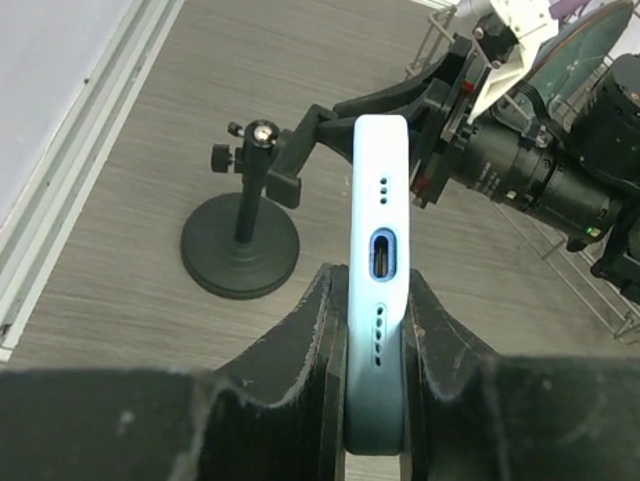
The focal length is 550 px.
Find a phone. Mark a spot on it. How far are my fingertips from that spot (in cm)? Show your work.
Where the fingertips would meet: pixel (371, 277), depth ≈ 14.9 cm
Phone: pixel (380, 155), depth ≈ 11.6 cm
Ahead = object depth − fingertip depth = 11.6 − 14.9 = -3.3 cm
Right of the fingertips ≈ 0.3 cm
Down from the fingertips ≈ -3.0 cm
Straight-line distance = √(ahead² + right² + down²) = √((-3.3)² + 0.3² + (-3.0)²) = 4.5 cm
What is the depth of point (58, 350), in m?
0.437
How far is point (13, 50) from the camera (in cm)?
46.5
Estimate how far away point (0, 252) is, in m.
0.494
